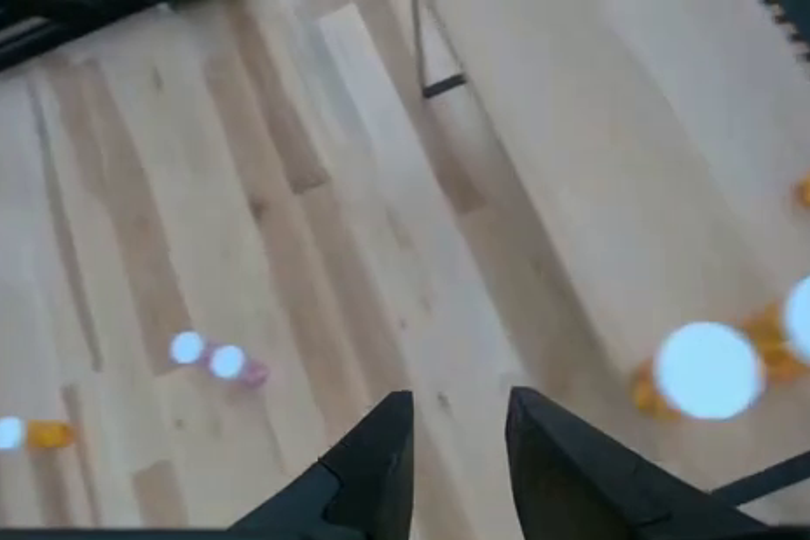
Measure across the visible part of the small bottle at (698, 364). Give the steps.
True span ≈ 4.4 cm
Edge pixels: (698, 322), (698, 418)
Span in the image = 418 - 322 = 96 px
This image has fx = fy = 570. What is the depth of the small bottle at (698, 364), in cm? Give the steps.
Distance = focal length * true span / span in the image = 570 * 4.4 / 96 = 26.1 cm
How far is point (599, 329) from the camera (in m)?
0.331
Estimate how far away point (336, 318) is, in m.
0.508
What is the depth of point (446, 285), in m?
0.503
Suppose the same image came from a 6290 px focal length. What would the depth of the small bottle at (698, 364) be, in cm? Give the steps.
Distance = focal length * true span / span in the image = 6290 * 4.4 / 96 = 288.3 cm
